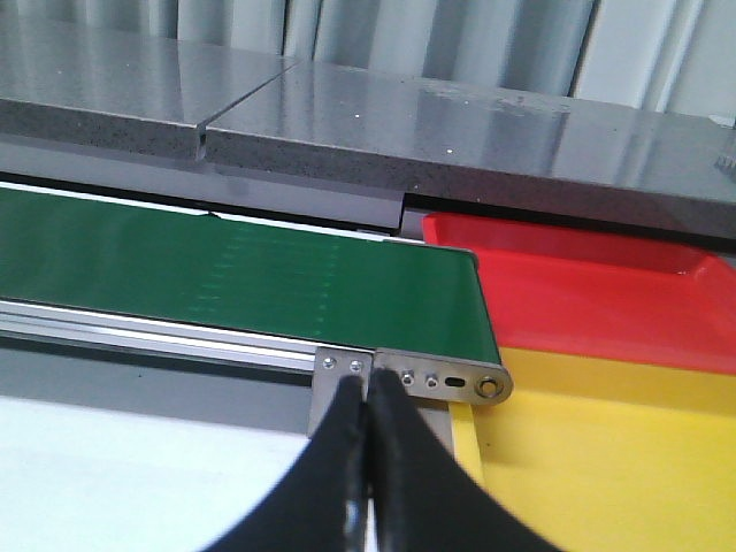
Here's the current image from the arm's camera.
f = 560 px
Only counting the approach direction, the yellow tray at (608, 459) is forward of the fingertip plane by 7.8 inches.
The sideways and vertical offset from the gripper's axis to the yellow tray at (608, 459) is 5.9 inches to the right and 6.8 inches down.
